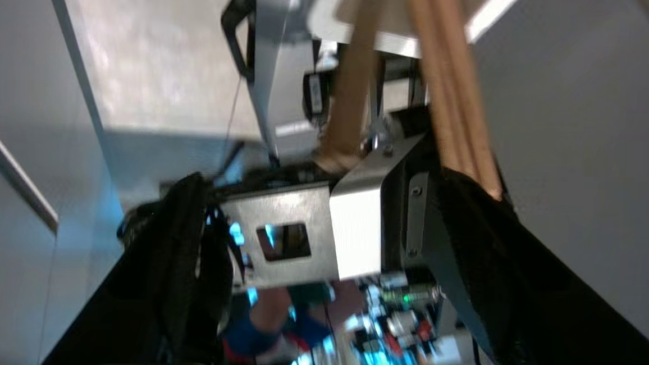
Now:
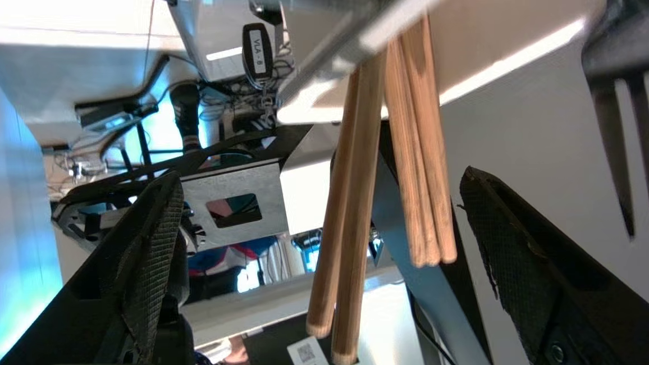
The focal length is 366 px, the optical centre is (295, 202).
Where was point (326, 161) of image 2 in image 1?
[376, 189]
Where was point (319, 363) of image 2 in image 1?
out of view
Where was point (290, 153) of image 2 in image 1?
[341, 178]
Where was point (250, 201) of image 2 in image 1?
[300, 232]
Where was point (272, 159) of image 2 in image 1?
[322, 182]
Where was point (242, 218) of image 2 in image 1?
[292, 254]
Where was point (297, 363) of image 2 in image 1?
out of view
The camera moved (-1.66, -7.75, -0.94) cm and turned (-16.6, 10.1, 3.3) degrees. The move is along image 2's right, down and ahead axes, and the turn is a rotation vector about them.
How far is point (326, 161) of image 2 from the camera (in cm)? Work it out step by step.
In image 1: (376, 189)
Lens distortion: small
With the camera's turn undone = (376, 189) rotated by (16.6, -10.1, -3.3) degrees = (308, 77)
Shift in y = 77 − 161 = -84 px
Pixels from centre = 77 − 202 = -125 px
Depth = (focal length × move down − pixels from centre × move ahead) ÷ shift = (366 × (-7.75) − (-125) × (-0.94)) ÷ (-84) = (-2836.5 − 117.5) ÷ (-84) = -2954 ÷ (-84) = 35.2 cm
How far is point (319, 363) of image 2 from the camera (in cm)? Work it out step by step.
In image 1: out of view, so can't triangulate
Estimated depth ≈ 103.0 cm
